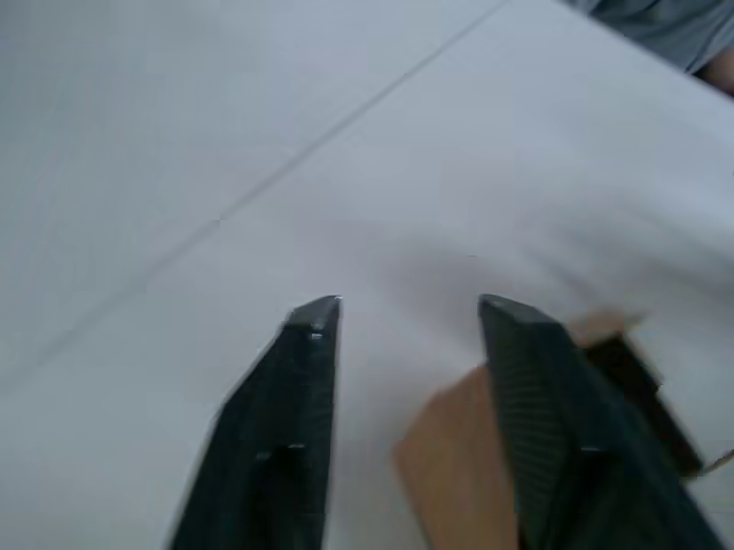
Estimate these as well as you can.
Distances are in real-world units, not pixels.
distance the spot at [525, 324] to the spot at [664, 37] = 106.0 centimeters.
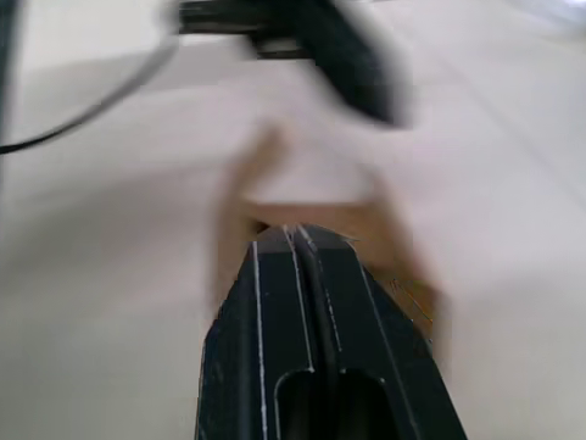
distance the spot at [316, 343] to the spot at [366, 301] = 1.0 centimeters.
